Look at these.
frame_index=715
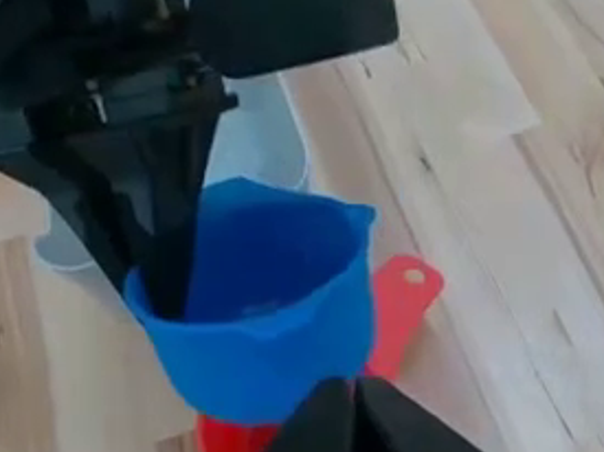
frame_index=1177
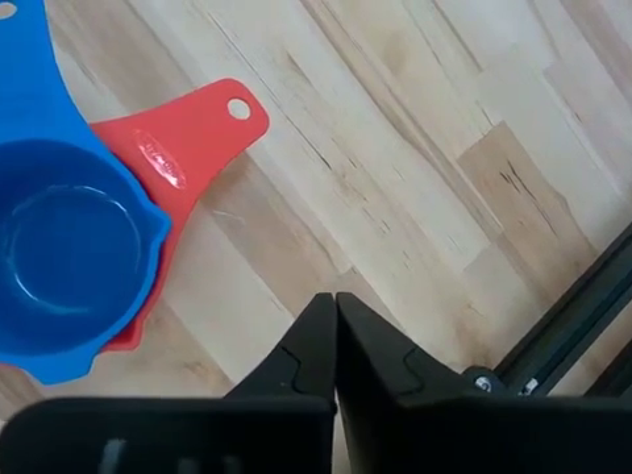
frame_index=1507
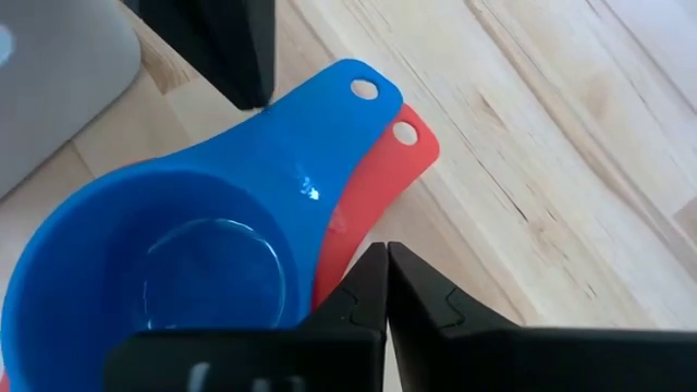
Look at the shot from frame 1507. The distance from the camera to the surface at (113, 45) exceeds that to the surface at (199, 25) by 0.05 m.
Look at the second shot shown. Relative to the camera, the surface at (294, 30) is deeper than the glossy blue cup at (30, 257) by 0.05 m.
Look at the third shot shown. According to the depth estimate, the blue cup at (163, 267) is 0.13 m from the camera.
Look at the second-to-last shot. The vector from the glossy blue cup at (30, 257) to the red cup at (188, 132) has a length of 0.09 m.
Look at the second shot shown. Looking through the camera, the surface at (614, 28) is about 0.29 m away.
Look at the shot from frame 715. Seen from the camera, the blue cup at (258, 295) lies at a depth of 0.27 m.
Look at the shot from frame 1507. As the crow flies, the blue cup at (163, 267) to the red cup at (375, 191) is 0.08 m.
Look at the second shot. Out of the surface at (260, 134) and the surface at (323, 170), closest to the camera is the surface at (260, 134).
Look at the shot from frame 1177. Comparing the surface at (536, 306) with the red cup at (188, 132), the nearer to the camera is the red cup at (188, 132).
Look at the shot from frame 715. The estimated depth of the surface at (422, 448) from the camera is 0.08 m.
